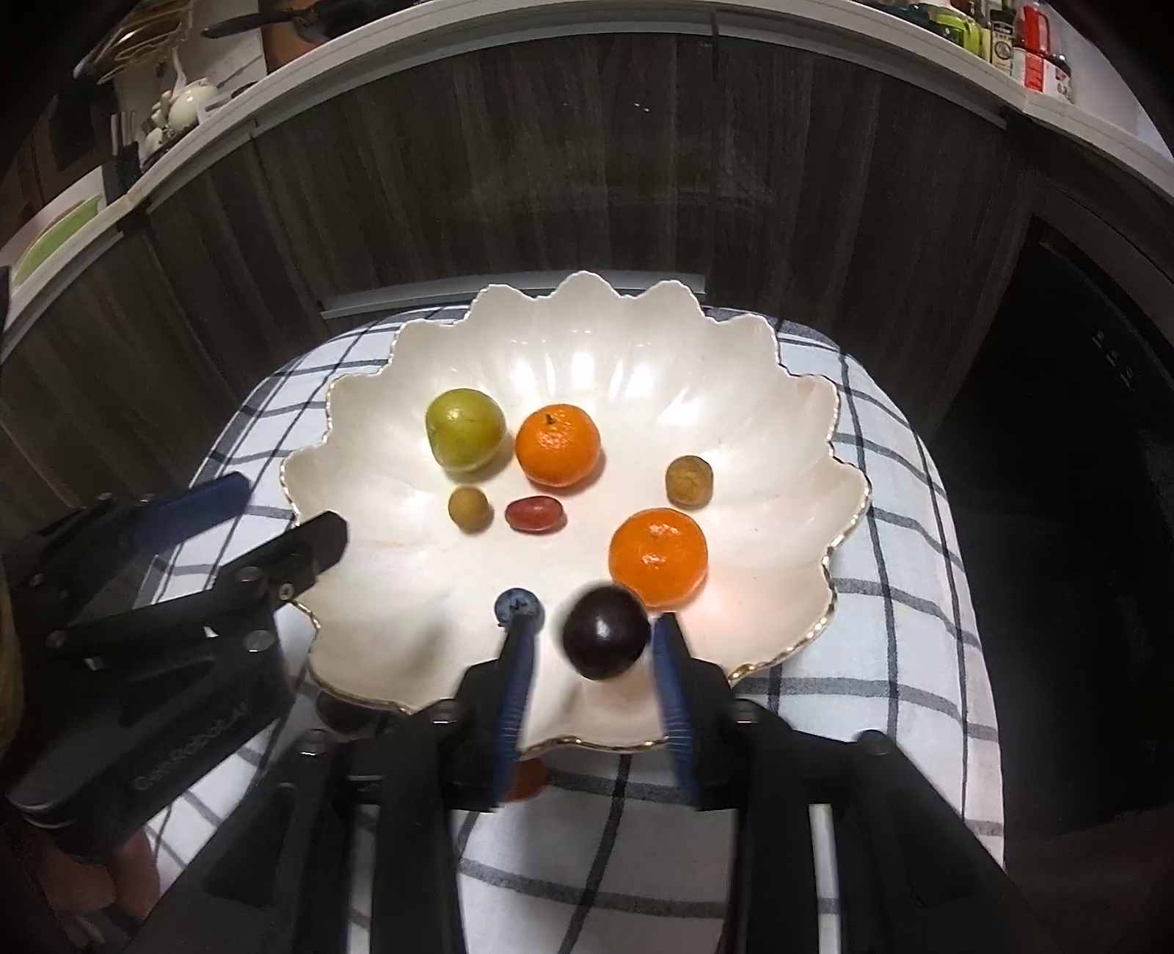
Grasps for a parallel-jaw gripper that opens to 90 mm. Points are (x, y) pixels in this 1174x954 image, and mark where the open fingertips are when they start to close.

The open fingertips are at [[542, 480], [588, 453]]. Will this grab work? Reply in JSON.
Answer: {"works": false, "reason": "too_narrow"}

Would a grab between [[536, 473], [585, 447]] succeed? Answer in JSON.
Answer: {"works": false, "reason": "too_narrow"}

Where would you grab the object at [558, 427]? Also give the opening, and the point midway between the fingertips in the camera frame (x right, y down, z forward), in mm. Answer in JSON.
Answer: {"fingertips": [[508, 486], [610, 436]], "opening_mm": 66, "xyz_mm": [-19, -25, 255]}

